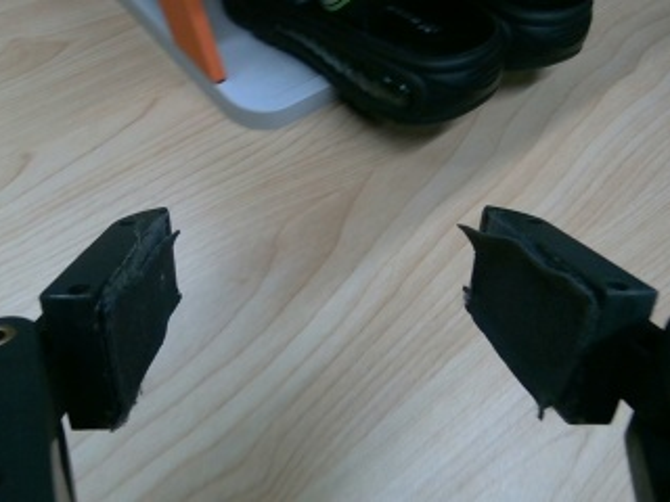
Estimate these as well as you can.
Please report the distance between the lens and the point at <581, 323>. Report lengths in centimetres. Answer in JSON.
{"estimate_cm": 7.6}
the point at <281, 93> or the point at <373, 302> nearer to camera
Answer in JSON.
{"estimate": "point at <373, 302>"}
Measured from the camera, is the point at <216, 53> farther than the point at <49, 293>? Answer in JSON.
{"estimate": true}
